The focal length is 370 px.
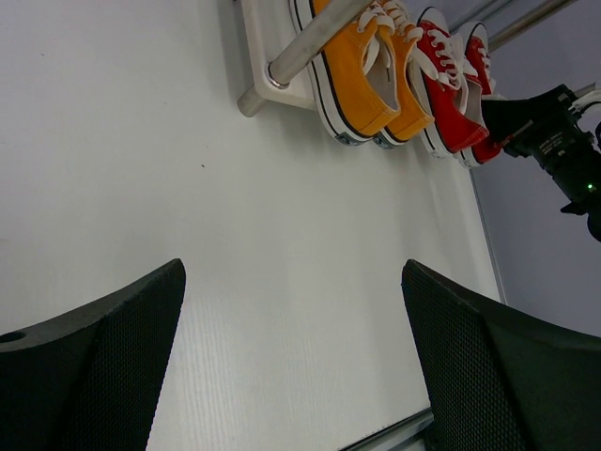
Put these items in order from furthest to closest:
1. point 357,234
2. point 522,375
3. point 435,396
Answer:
point 357,234 → point 435,396 → point 522,375

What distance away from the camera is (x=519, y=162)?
748 mm

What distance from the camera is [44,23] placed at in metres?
0.305

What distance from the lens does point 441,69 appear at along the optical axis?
0.499 meters

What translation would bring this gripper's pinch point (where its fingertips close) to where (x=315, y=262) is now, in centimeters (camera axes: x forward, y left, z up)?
(26.8, -2.0, -2.1)

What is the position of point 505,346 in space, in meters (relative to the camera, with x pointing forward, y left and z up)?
(0.078, -0.044, -0.025)

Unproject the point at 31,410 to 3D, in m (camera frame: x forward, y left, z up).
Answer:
(0.064, 0.047, -0.032)

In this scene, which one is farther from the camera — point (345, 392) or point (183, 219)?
point (345, 392)

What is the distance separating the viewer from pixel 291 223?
41.0 cm

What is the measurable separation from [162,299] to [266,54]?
0.310m

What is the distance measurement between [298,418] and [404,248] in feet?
0.906

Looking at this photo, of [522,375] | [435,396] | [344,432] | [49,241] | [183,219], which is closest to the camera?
[522,375]

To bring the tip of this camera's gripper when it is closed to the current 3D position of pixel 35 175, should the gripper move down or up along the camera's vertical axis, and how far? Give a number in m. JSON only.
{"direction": "up", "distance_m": 0.057}

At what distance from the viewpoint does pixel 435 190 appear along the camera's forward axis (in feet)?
2.043

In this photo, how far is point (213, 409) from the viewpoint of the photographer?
30.6 centimetres

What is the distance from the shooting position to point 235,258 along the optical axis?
356 millimetres

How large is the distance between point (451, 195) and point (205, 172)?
0.464 meters

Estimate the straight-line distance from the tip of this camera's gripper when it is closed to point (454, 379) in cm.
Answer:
7.0

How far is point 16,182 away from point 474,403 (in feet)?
1.023

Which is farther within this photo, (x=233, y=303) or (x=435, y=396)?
(x=233, y=303)

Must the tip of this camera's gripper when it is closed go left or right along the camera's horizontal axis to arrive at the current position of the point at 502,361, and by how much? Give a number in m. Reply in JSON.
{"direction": "right", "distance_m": 0.047}

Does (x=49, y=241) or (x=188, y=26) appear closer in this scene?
(x=49, y=241)

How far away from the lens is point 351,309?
0.432m

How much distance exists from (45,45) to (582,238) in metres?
0.830

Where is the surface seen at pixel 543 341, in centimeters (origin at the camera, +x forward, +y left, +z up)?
(7.1, -4.7, -2.2)

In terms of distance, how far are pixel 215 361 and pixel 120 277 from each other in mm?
106

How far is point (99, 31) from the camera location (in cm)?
33.2
